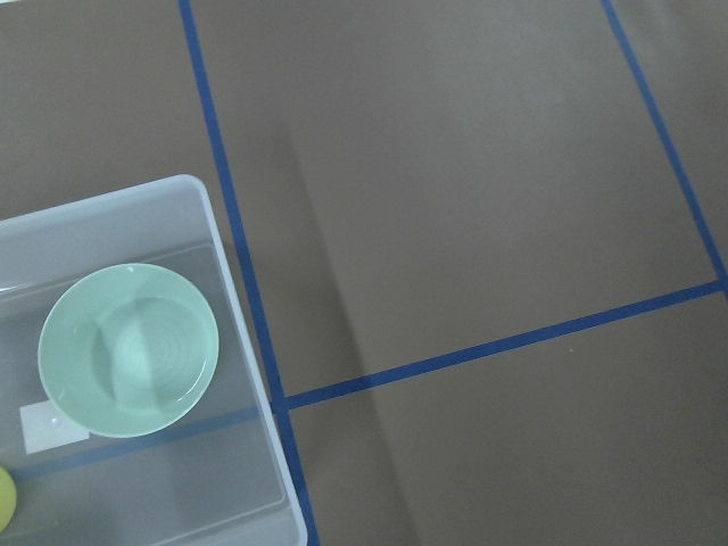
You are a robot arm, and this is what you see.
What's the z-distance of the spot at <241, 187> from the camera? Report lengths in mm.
440 millimetres.
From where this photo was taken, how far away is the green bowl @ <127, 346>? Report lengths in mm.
404 millimetres.
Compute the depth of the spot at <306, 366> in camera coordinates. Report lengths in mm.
413 millimetres.
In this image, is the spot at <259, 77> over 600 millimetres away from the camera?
No.
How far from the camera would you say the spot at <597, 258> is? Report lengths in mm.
455 millimetres.
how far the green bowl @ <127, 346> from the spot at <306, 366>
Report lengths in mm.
137 millimetres.
